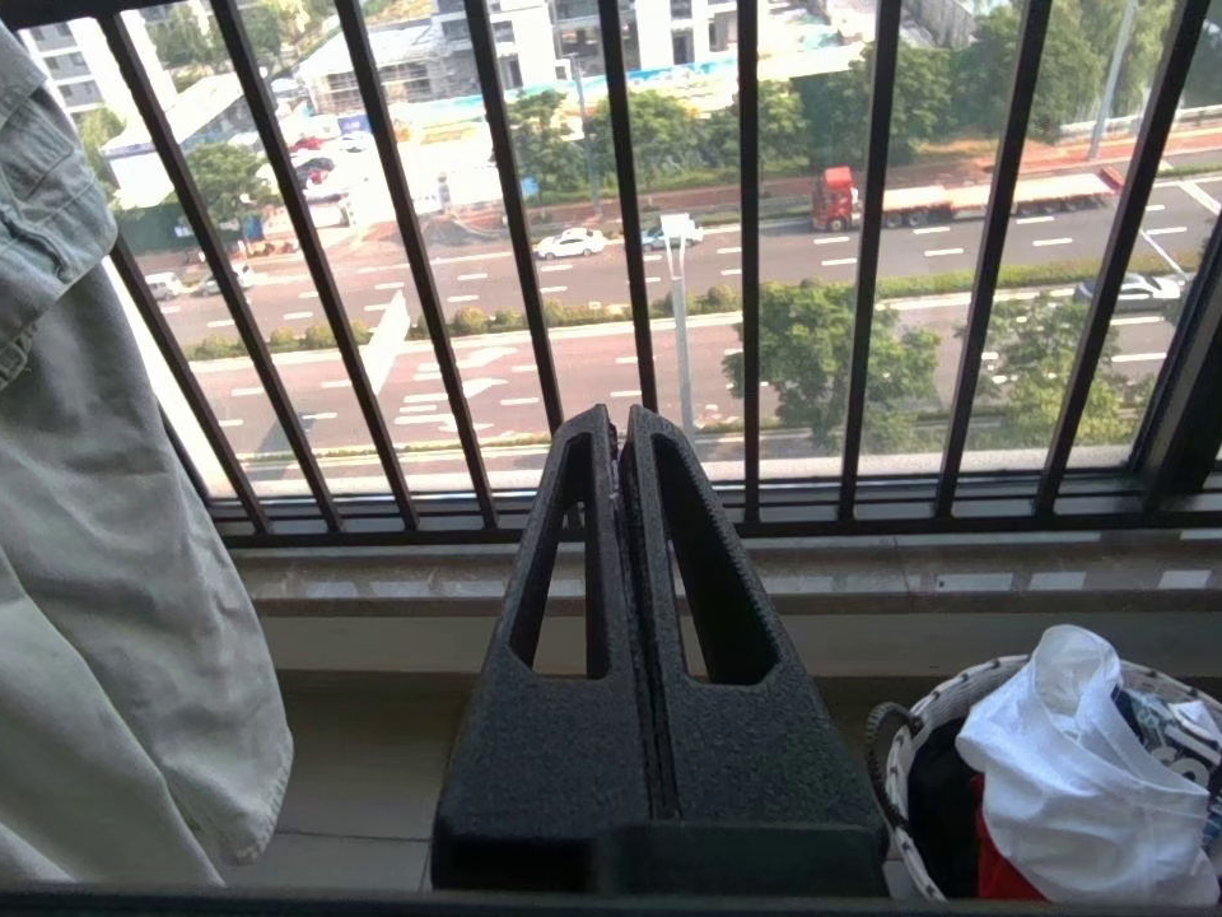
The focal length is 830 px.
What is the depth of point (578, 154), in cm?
80.4
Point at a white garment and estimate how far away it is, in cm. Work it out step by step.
Location: (1094, 813)
Edges: (999, 852), (1149, 754)
Size in the image = √((1149 − 999)² + (852 − 754)²) = 179 px
Physical size ≈ 14.1 cm
Depth = focal length × physical size ÷ size in the image = 830 × 14.1 ÷ 179 = 65.4 cm
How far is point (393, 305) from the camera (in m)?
0.94
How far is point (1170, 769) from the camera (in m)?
0.66
